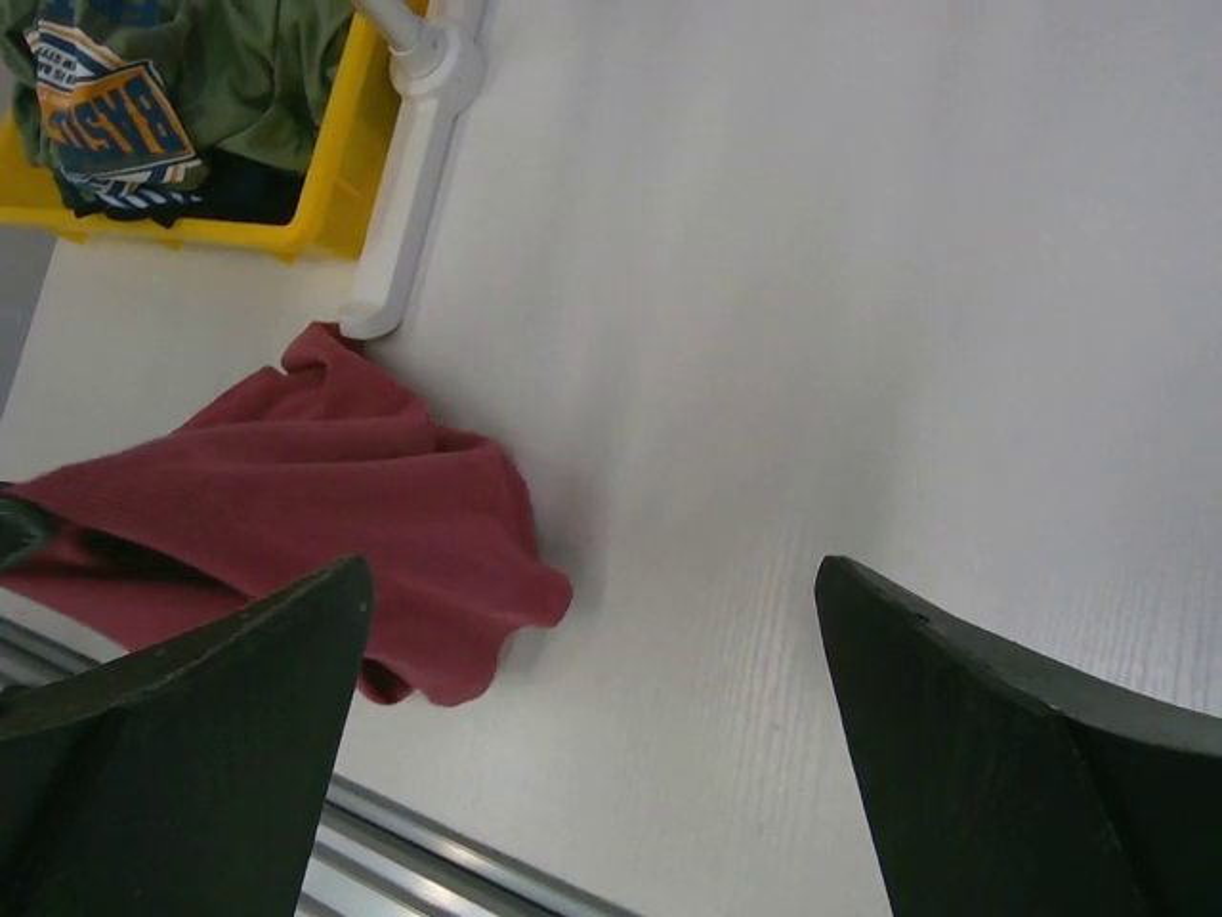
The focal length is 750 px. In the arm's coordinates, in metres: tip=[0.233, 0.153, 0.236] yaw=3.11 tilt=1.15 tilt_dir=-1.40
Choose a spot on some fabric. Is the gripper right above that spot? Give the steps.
Fabric: pixel (409, 486)
Where the gripper would land: (790, 612)
Offset right in the picture ~ -0.148 m
Offset up in the picture ~ 0.052 m
Picture right, in the arm's axes = (cos(yaw), sin(yaw)) = (cos(3.11), sin(3.11)) = (-1.000, 0.032)
Picture up, in the arm's axes = (-sin(yaw), cos(yaw)) = (-0.032, -1.000)
Move = offset right * picture right + offset up * picture up = -0.148 * (-1.000, 0.032) + 0.052 * (-0.032, -1.000) = (0.146, -0.057) m
Goal = tip + move = (0.233, 0.153) + (0.146, -0.057) = (0.379, 0.096) m
Distance to move = sqrt(0.146**2 + (-0.057)**2) = 0.157 m
Lined up (within 0.02 m)? 0.157 >= 0.02, so no
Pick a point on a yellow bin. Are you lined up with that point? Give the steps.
Yellow bin: pixel (329, 224)
Where the gripper would land: (790, 612)
Offset right in the picture ~ -0.265 m
Offset up in the picture ~ 0.239 m
Picture right, in the arm's axes = (cos(yaw), sin(yaw)) = (cos(3.11), sin(3.11)) = (-1.000, 0.032)
Picture up, in the arm's axes = (-sin(yaw), cos(yaw)) = (-0.032, -1.000)
Move = offset right * picture right + offset up * picture up = -0.265 * (-1.000, 0.032) + 0.239 * (-0.032, -1.000) = (0.257, -0.247) m
Goal = tip + move = (0.233, 0.153) + (0.257, -0.247) = (0.490, -0.094) m
Distance to move = sqrt(0.257**2 + (-0.247)**2) = 0.356 m
Lined up (within 0.02 m)? 0.356 >= 0.02, so no
